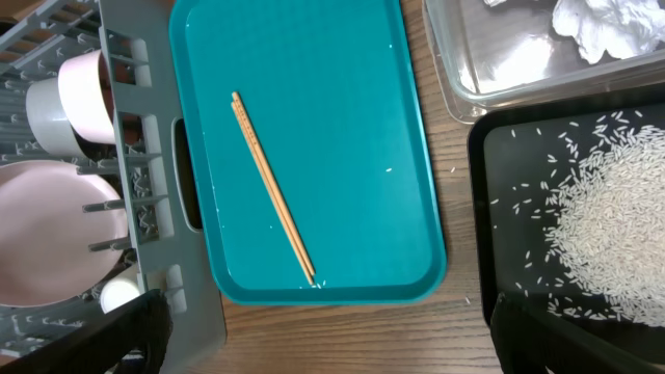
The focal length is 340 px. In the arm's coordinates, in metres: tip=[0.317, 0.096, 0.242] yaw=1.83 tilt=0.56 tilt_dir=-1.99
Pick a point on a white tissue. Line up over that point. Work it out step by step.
White tissue: at (617, 26)
Where the gripper would land: (445, 203)
Offset right in the image ~ 0.115 m
Offset up in the image ~ 0.138 m
Image right, in the arm's axes = (cos(yaw), sin(yaw)) = (cos(1.83), sin(1.83)) = (-0.256, 0.967)
Image up, in the arm's axes = (-sin(yaw), cos(yaw)) = (-0.967, -0.256)
Move = offset right * image right + offset up * image up = 0.115 * (-0.256, 0.967) + 0.138 * (-0.967, -0.256) = (-0.163, 0.076) m
Goal = tip + move = (0.317, 0.096) + (-0.163, 0.076) = (0.154, 0.172) m
Length of the move = sqrt((-0.163)**2 + 0.076**2) = 0.180 m
Lined up already (within 0.02 m)? 0.180 >= 0.02, so no
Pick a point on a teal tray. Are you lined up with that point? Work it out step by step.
Teal tray: at (310, 56)
Where the gripper would land: (445, 203)
Offset right in the image ~ -0.146 m
Offset up in the image ~ 0.151 m
Image right, in the arm's axes = (cos(yaw), sin(yaw)) = (cos(1.83), sin(1.83)) = (-0.256, 0.967)
Image up, in the arm's axes = (-sin(yaw), cos(yaw)) = (-0.967, -0.256)
Move = offset right * image right + offset up * image up = -0.146 * (-0.256, 0.967) + 0.151 * (-0.967, -0.256) = (-0.109, -0.180) m
Goal = tip + move = (0.317, 0.096) + (-0.109, -0.180) = (0.208, -0.084) m
Length of the move = sqrt((-0.109)**2 + (-0.180)**2) = 0.210 m
Lined up (within 0.02 m)? 0.210 >= 0.02, so no
